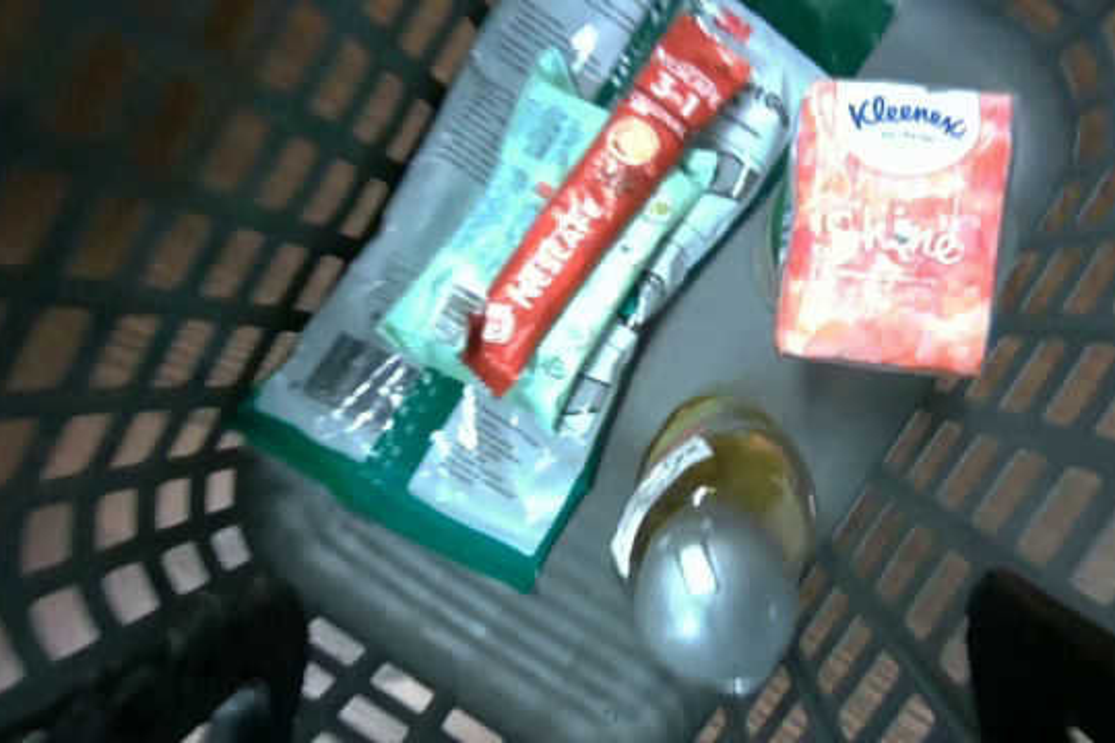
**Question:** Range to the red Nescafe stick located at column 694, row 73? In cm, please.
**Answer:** Somewhere near 24.8cm.

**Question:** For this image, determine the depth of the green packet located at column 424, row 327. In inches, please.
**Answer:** 10.2in from the camera.

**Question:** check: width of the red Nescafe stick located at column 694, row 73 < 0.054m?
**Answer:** Yes.

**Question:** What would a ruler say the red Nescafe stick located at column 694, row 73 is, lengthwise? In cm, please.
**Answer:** 15.3cm or so.

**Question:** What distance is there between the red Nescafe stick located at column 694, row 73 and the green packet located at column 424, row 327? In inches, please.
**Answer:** The distance is about 5.5in.

